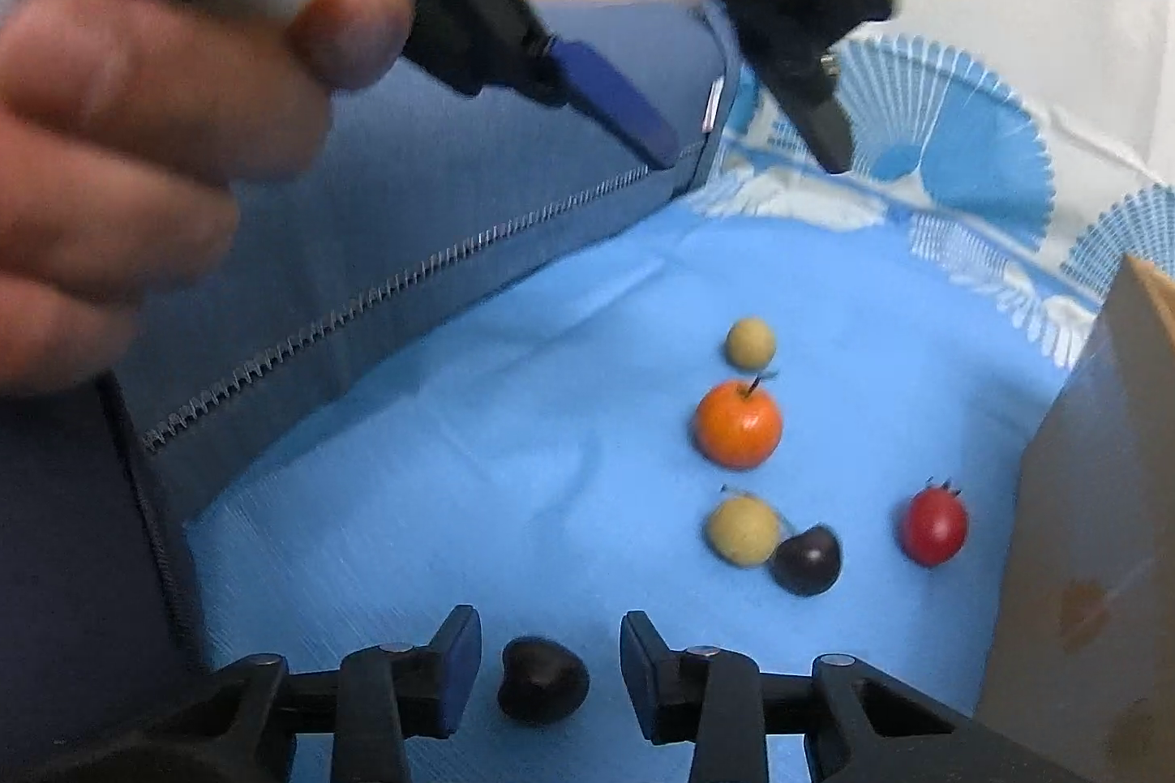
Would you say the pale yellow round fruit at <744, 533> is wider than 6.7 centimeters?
no
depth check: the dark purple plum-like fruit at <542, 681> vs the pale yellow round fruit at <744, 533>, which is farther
The pale yellow round fruit, I'd say.
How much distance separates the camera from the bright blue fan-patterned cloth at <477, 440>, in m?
Looks like 0.267 meters.
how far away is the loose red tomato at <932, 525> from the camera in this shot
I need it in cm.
Close to 21.7 centimeters.
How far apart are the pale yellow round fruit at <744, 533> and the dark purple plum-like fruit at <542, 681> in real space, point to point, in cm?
Somewhere around 10.0 centimeters.
